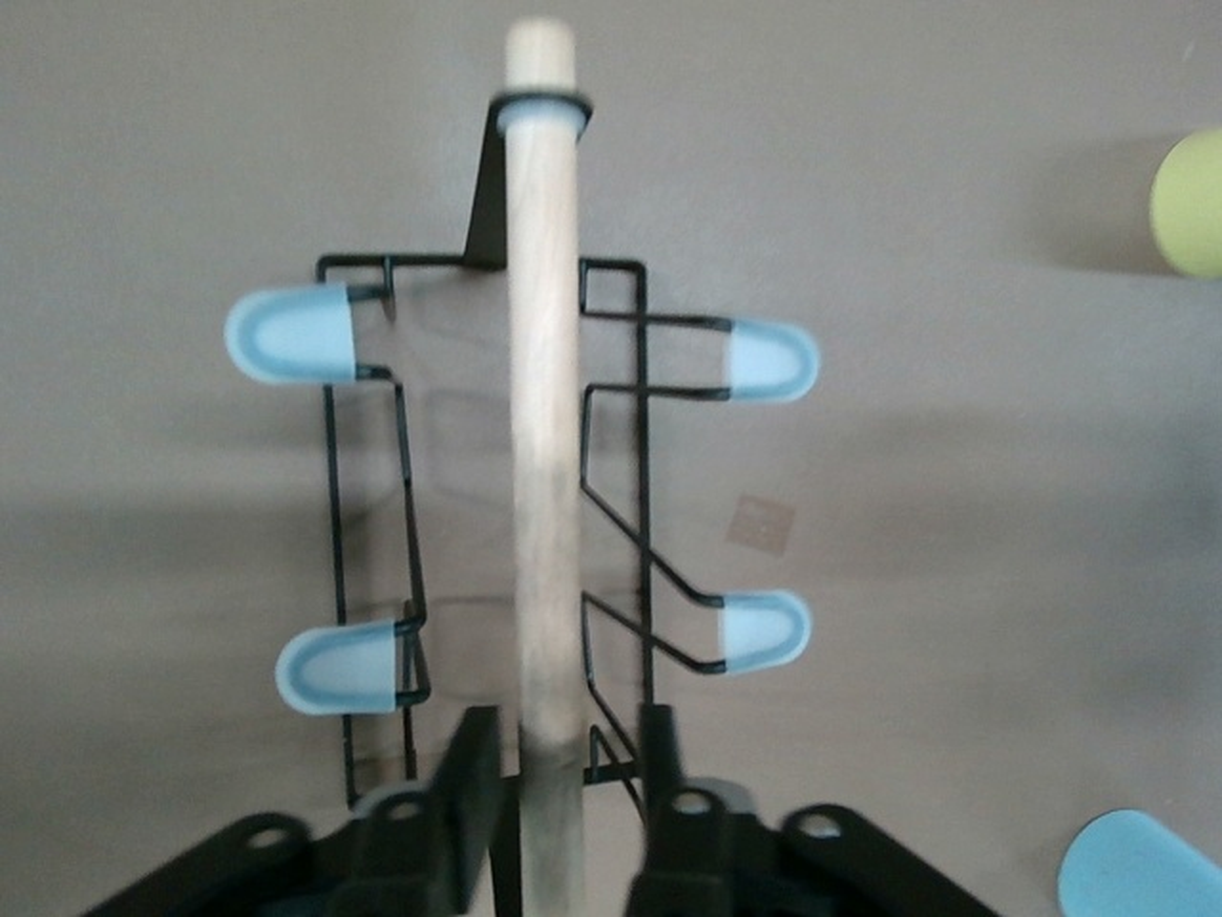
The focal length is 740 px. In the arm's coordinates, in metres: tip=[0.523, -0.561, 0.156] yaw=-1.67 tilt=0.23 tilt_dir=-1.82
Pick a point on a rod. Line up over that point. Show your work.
Rod: at (545, 383)
Spot straight below the gripper: (570, 746)
Error right in the image ≈ -0.004 m
Error up in the image ≈ 0.080 m
Image right, in the arm's axes = (cos(yaw), sin(yaw)) = (cos(-1.67), sin(-1.67)) = (-0.099, -0.995)
Image up, in the arm's axes = (-sin(yaw), cos(yaw)) = (0.995, -0.099)
Move = error right × image right + error up × image up = -0.004 × (-0.099, -0.995) + 0.080 × (0.995, -0.099) = (0.080, -0.004) m
Goal = tip + move = (0.523, -0.561) + (0.080, -0.004) = (0.603, -0.565) m
Length of the move = √(0.080² + (-0.004)²) = 0.080 m
Lined up before the move (within 0.02 m)? 0.080 ≥ 0.02, so no
